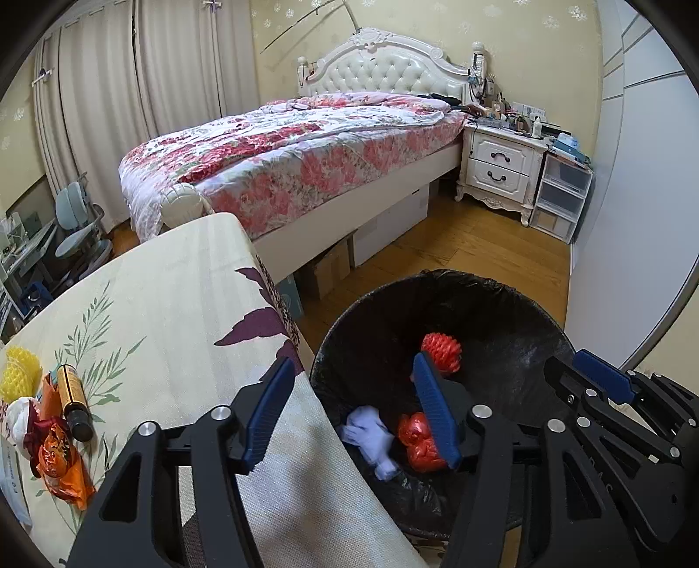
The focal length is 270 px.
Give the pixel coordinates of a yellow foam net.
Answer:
[20,378]

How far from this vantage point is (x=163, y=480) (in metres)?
0.05

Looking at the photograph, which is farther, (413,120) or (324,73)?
(324,73)

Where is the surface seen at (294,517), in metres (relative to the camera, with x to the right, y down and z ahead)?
(-0.027, 0.105, 0.092)

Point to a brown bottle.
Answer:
(74, 402)

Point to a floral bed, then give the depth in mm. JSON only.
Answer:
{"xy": [306, 157], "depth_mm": 660}

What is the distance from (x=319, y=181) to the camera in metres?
0.74

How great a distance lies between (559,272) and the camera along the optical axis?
44.11 inches

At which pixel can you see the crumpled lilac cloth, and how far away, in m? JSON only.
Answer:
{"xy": [371, 437], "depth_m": 0.216}

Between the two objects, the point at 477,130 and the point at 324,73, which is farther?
the point at 324,73

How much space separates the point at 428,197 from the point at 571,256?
990 millimetres

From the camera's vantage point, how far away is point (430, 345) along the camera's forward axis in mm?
295

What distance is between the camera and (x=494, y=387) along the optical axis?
0.898 feet

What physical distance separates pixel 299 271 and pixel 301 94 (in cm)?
249.1

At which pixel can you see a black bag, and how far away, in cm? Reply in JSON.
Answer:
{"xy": [481, 280], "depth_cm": 28.7}

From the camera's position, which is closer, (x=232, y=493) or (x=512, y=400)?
(x=232, y=493)

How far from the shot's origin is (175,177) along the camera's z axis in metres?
0.48

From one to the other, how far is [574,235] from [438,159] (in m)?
1.03

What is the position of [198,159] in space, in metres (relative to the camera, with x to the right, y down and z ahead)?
(-0.389, -0.341, 0.540)

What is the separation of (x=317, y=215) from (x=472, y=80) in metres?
1.66

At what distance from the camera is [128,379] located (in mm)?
138

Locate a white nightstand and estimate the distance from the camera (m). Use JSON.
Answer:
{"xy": [503, 171], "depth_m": 1.329}

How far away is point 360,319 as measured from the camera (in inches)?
10.97
